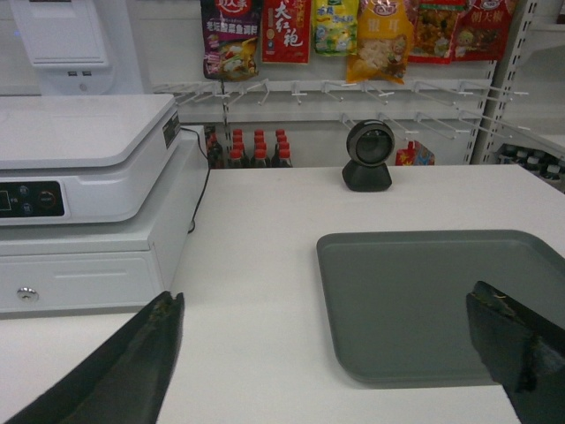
Measured from the fingertips, the white cash register seen at x=84, y=195 is 12.8 inches away.
